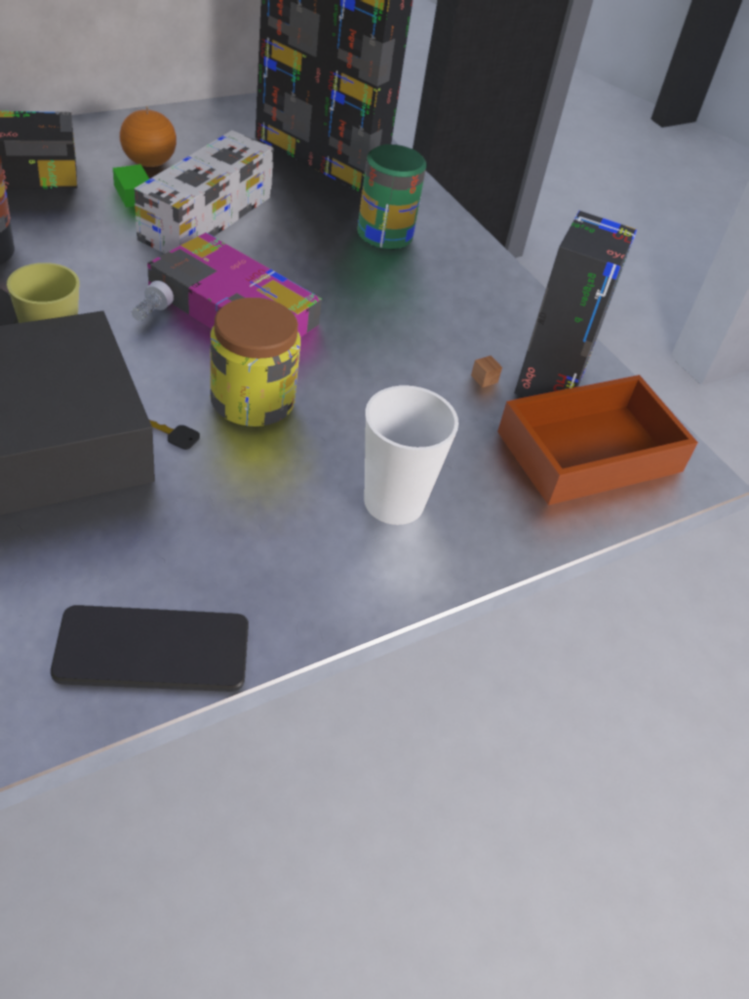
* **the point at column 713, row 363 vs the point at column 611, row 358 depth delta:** 42.0 inches
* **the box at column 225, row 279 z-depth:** 44.2 inches
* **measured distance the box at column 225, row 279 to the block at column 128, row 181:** 9.9 inches
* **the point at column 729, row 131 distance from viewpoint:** 125.6 inches
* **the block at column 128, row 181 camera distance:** 49.5 inches
